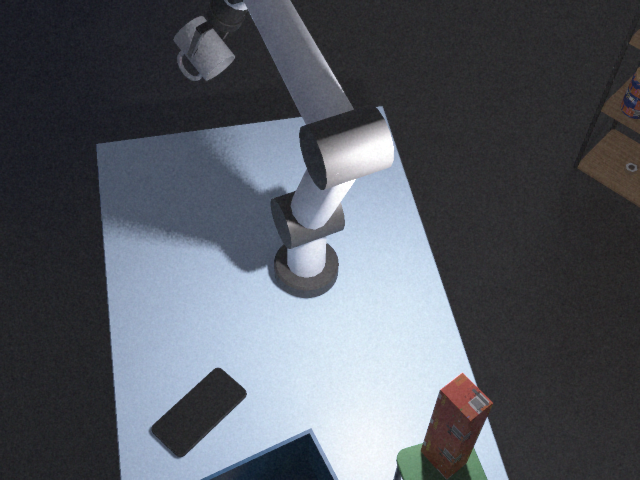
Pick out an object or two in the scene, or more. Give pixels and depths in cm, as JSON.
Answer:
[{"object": "box", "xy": [455, 425], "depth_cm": 99.1}, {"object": "phone", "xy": [198, 412], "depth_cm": 144.6}]

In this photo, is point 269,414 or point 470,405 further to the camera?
point 269,414

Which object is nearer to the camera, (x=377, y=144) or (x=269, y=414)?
(x=377, y=144)

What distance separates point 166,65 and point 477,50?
3.423 feet

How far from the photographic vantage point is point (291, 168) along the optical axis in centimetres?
177.1

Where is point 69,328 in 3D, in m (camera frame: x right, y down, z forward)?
(-0.656, 0.232, 2.250)

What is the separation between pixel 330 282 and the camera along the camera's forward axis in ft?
5.181

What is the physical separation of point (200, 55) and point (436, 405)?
3.323ft

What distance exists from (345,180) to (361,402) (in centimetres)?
47.9

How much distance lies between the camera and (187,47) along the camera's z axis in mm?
1757

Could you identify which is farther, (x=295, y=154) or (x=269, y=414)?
(x=295, y=154)

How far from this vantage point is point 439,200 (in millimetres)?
2528

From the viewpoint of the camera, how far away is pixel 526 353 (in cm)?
224.1

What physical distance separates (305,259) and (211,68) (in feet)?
1.594

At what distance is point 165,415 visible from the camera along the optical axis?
1.441 metres

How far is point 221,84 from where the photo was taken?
2.783m

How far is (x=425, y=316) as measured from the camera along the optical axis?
1.574 metres

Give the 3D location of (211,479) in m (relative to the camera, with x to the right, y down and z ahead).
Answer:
(-0.160, 0.354, 1.269)
